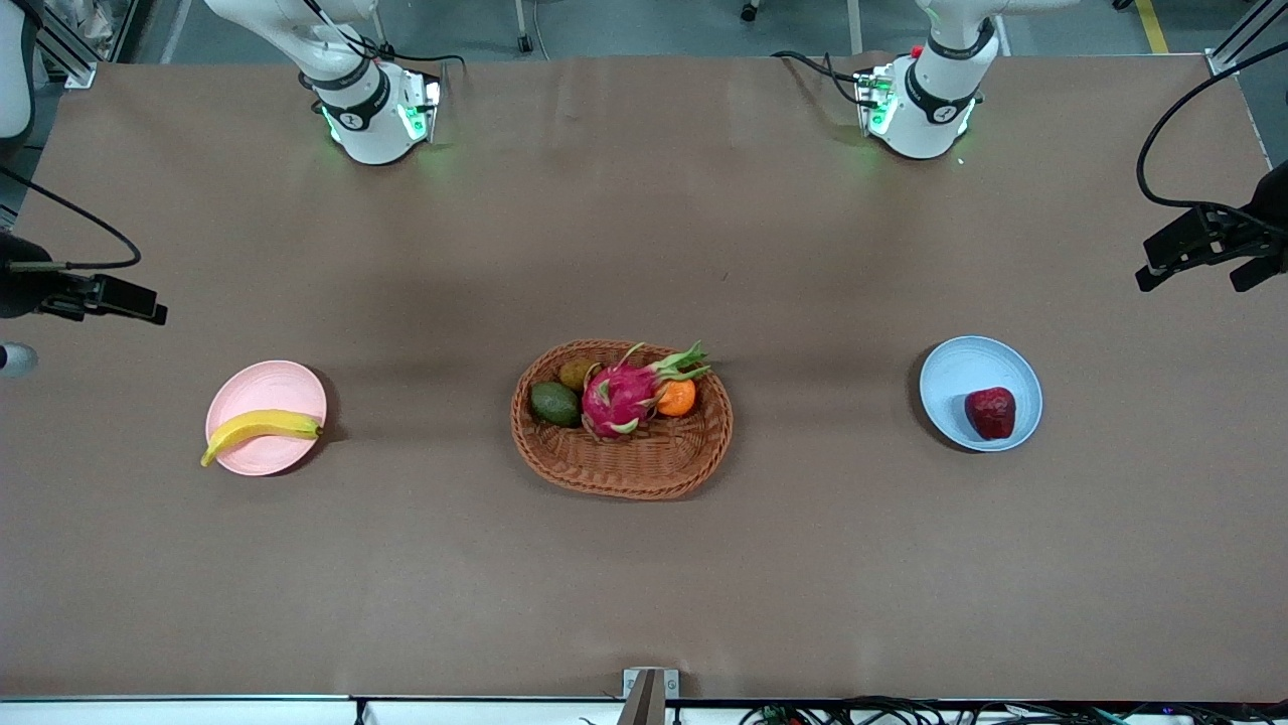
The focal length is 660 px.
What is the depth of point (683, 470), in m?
1.055
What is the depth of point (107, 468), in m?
1.086
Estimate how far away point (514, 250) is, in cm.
122.6
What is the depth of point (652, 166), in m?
1.276
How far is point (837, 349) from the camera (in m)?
1.144
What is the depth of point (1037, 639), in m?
0.978
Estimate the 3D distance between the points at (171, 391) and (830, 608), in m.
1.142
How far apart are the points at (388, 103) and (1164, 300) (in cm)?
142.8
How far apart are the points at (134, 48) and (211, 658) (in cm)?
250.6
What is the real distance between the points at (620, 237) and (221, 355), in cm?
73.2
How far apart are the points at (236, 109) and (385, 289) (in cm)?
54.2
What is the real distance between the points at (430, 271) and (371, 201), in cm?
19.7
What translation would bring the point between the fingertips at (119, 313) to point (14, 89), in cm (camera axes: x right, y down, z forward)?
12.4, -13.9, -24.9
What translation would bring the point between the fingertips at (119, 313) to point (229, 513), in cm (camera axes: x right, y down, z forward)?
-9.8, 29.3, 34.8
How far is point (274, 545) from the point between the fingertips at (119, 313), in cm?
47.3
